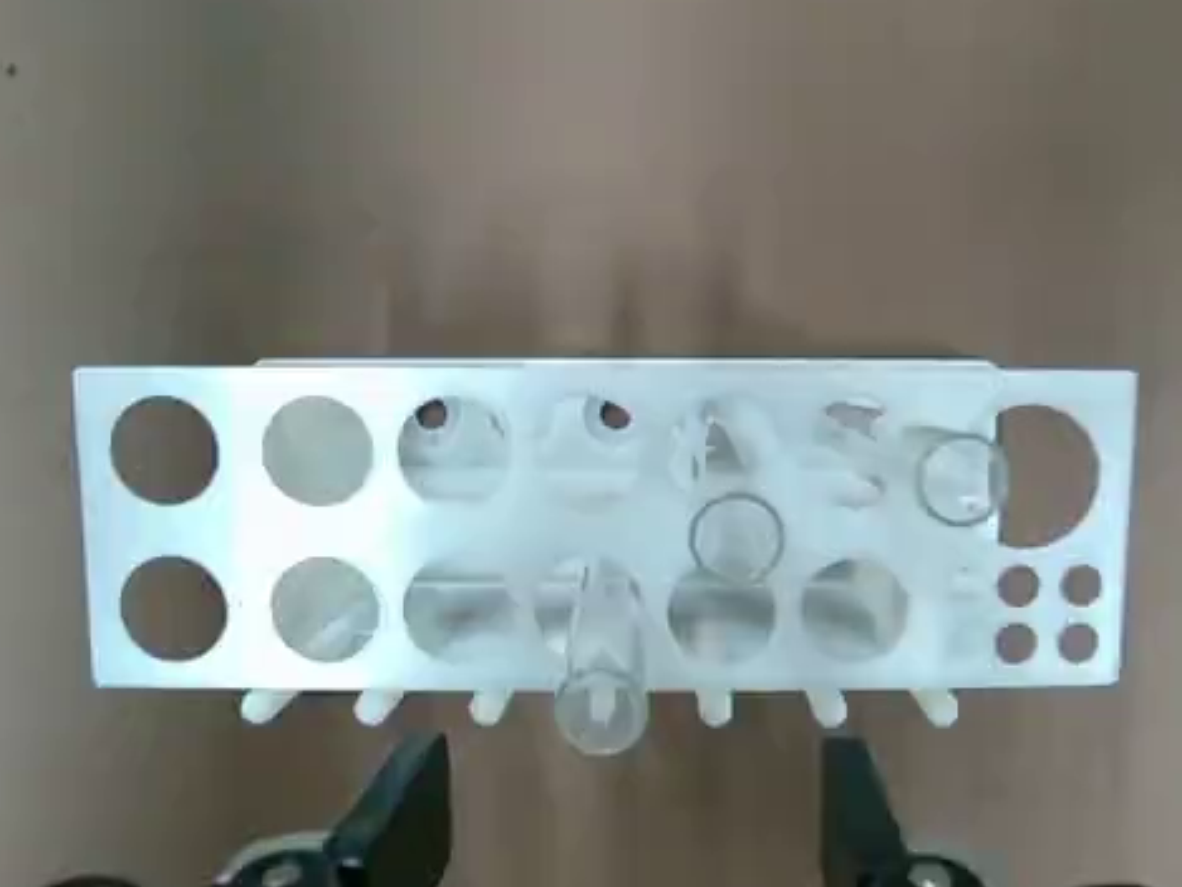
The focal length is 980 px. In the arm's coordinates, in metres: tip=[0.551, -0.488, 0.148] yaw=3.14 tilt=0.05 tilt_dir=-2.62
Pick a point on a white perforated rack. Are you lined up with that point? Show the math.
White perforated rack: at (487, 527)
Spot straight below the gripper: (640, 745)
Error right in the image: about -0.033 m
Error up in the image: about 0.032 m
Image right, in the arm's axes = (cos(yaw), sin(yaw)) = (cos(3.14), sin(3.14)) = (-1.000, 0.002)
Image up, in the arm's axes = (-sin(yaw), cos(yaw)) = (-0.002, -1.000)
Move = error right * image right + error up * image up = -0.033 * (-1.000, 0.002) + 0.032 * (-0.002, -1.000) = (0.033, -0.032) m
Goal = tip + move = (0.551, -0.488) + (0.033, -0.032) = (0.584, -0.520) m
Length of the move = sqrt(0.033^2 + (-0.032)^2) = 0.046 m
Lined up (within 0.02 m)? 0.046 >= 0.02, so no
